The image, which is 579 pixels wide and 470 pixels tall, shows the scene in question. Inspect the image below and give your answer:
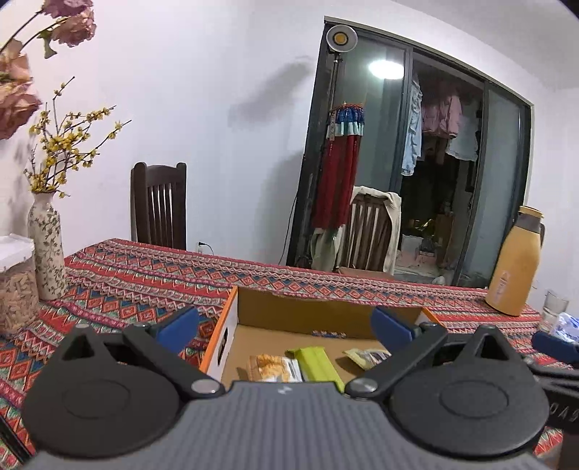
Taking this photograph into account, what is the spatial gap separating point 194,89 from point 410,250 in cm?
349.7

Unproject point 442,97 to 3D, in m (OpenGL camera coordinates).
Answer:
(1.756, 1.624, -2.359)

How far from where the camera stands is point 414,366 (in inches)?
2.71

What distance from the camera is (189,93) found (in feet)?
3.446

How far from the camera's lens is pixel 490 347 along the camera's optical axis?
0.240 feet

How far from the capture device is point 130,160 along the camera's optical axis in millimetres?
742

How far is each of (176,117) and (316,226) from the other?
1.037 meters

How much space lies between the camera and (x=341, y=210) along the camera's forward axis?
5.186 ft

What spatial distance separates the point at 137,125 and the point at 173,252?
1.461ft

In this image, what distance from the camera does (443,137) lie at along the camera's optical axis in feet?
8.802

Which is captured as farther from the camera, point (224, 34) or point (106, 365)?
point (224, 34)

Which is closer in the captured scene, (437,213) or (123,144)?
(123,144)

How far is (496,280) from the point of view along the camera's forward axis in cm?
62.1

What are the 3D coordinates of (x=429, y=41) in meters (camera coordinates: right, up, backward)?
(1.266, 1.766, -1.646)

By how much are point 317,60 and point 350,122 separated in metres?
0.738

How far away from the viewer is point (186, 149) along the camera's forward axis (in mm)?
1197

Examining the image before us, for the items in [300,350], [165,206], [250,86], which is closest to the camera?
[300,350]

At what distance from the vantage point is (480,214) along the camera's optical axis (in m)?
2.083

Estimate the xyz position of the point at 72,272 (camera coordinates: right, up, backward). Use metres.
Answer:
(-0.469, -0.069, -0.457)

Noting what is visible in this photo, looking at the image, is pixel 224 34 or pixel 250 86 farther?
pixel 250 86

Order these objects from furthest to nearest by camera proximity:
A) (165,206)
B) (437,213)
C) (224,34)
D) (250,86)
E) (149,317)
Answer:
1. (437,213)
2. (250,86)
3. (224,34)
4. (165,206)
5. (149,317)

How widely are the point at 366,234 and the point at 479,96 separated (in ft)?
7.409

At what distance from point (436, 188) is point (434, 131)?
1.141 m
